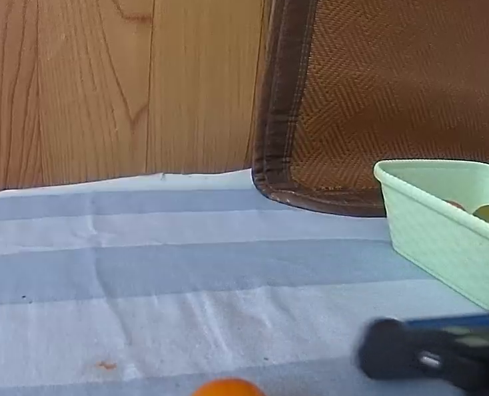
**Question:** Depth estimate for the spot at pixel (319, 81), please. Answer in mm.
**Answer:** 429 mm

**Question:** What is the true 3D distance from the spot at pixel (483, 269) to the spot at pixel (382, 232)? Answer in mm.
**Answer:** 110 mm

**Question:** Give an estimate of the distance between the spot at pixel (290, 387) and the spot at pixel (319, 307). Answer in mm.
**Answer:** 67 mm

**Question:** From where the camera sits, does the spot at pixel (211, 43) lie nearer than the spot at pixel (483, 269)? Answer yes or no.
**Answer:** no

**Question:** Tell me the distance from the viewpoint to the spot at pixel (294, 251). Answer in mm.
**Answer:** 313 mm

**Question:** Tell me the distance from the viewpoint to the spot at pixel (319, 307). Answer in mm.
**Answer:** 250 mm

